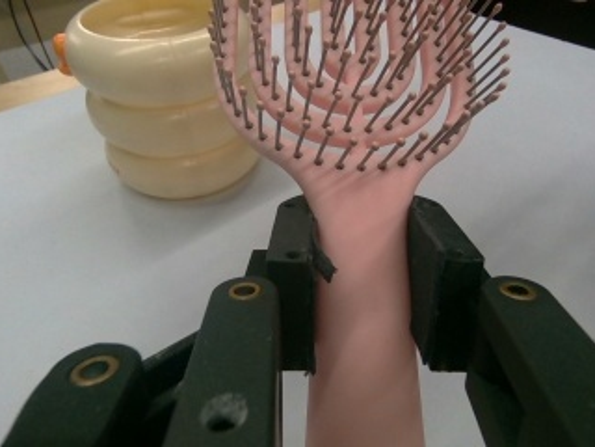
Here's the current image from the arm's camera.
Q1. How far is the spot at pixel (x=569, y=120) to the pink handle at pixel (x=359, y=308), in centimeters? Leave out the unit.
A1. 34.2

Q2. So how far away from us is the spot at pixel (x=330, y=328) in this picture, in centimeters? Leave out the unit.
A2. 8.5

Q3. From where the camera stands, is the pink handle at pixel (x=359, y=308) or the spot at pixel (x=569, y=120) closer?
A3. pink handle at pixel (x=359, y=308)

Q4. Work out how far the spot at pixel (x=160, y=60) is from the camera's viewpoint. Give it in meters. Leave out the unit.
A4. 0.197

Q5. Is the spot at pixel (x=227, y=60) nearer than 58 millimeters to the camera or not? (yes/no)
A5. No

